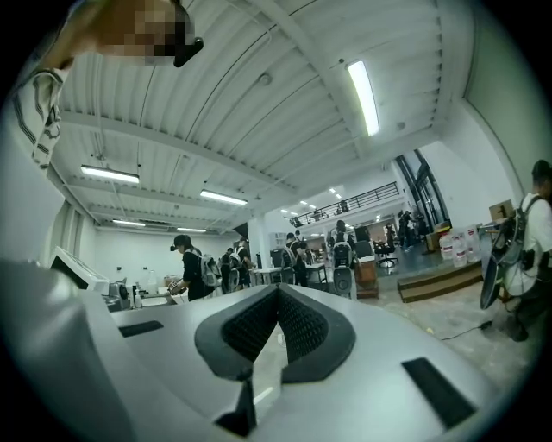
what is distance of point (385, 270) to the camera
Report lengths in metres. Answer in JSON.
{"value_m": 2.34}
quick check: point (326, 140) or point (222, 121) closer to cam? Answer in JSON.
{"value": "point (222, 121)"}
What depth would a depth sensor at the camera report for point (170, 213) in metres? Answer in JSON.
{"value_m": 3.70}
Going by depth from the camera, is point (212, 126) the nearer one relative to point (174, 183)? Answer in JSON.
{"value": true}
Give the 3D distance separating point (385, 270) and point (241, 154). Report lengths in metres. Answer in JSON.
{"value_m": 3.86}
what depth is point (241, 154) at
Report lengths in metres. Answer in JSON.
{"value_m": 2.04}
how far is point (170, 213) from point (174, 183) in real life
Report lengths in metres. Answer in JSON.
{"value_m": 2.02}
